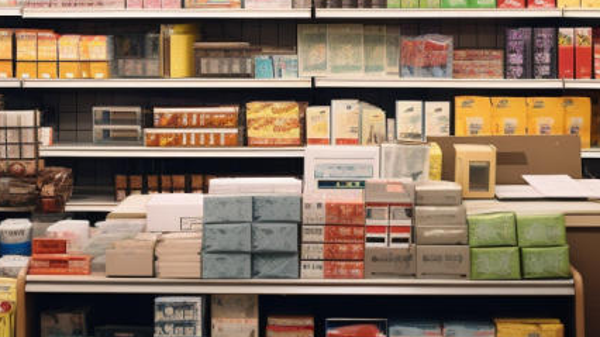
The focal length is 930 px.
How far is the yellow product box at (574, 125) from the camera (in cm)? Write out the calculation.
Edges: (582, 96), (582, 148)
Physical size ≈ 32.4 cm
Apparent size = 148 - 96 = 52 px
Distance from the camera = focal length · physical size / apparent size = 930 · 32.4 / 52 = 579.5 cm
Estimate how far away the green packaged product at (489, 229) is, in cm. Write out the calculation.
Edges: (468, 229), (516, 229)
Physical size ≈ 17.4 cm
Apparent size = 516 - 468 = 48 px
Distance from the camera = focal length · physical size / apparent size = 930 · 17.4 / 48 = 337.1 cm
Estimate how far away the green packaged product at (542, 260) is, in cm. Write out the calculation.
Edges: (520, 262), (570, 262)
Physical size ≈ 17.8 cm
Apparent size = 570 - 520 = 50 px
Distance from the camera = focal length · physical size / apparent size = 930 · 17.8 / 50 = 331.1 cm
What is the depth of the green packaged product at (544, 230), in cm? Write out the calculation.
Edges: (515, 230), (565, 230)
Physical size ≈ 18.0 cm
Apparent size = 565 - 515 = 50 px
Distance from the camera = focal length · physical size / apparent size = 930 · 18.0 / 50 = 334.8 cm
